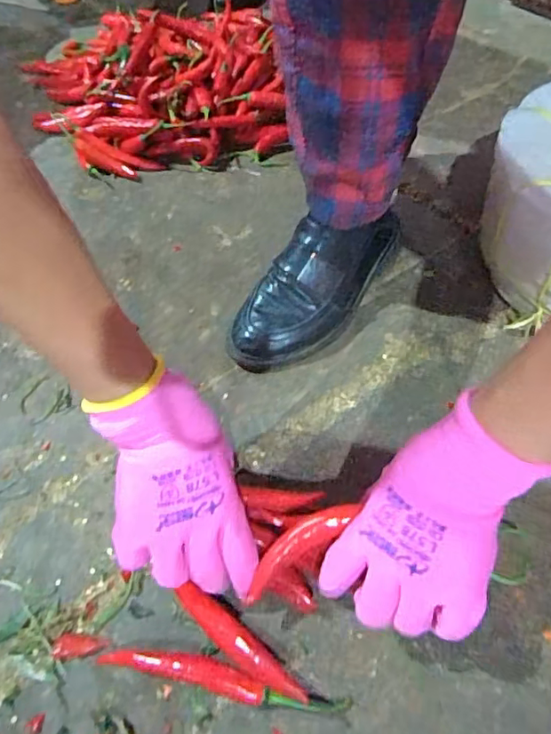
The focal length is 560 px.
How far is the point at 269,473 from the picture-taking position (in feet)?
1.576

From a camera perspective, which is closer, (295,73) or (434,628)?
(434,628)

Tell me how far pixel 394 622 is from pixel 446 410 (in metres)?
0.212

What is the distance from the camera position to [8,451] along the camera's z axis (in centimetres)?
50.4

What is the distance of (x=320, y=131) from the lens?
1.477 ft

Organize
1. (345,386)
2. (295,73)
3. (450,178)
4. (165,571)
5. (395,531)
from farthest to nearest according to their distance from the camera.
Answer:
(450,178), (345,386), (295,73), (165,571), (395,531)

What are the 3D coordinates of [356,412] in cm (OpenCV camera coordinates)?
(7.4, 4.2, 51.1)

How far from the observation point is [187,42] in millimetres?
866

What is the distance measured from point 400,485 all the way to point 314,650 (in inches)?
5.74

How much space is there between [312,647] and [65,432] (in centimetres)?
28.2

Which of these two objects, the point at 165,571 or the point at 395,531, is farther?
the point at 165,571

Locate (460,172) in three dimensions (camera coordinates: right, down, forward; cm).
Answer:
(23.2, -24.4, 70.3)

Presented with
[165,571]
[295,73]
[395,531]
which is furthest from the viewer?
[295,73]

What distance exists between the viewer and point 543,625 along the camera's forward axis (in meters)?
0.402

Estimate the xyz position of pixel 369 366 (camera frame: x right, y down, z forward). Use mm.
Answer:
(90, 0, 541)

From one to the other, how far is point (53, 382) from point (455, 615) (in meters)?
0.408

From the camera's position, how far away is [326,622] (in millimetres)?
407

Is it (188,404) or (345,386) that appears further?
(345,386)

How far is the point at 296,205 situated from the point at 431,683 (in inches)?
20.52

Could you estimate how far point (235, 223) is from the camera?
677 mm

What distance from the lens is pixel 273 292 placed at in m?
0.543

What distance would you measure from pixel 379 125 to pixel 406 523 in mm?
293

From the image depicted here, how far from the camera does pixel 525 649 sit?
39.4cm
